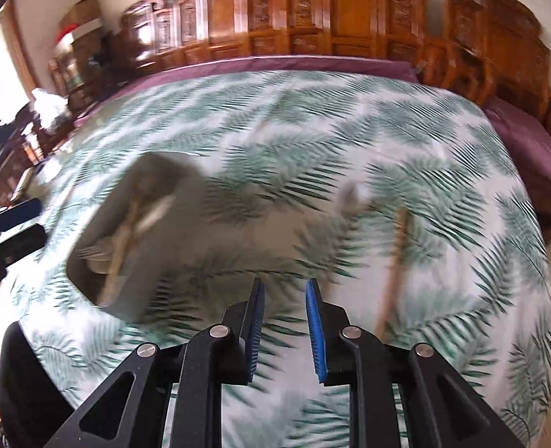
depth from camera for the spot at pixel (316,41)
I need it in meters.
The spot at pixel (316,41) has a depth from the camera of 0.921 m.
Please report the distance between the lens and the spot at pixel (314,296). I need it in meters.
The distance from the camera to the spot at pixel (314,296) comes out to 0.108 m.
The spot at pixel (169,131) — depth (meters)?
The range from the camera to the spot at pixel (169,131) is 0.433 m.
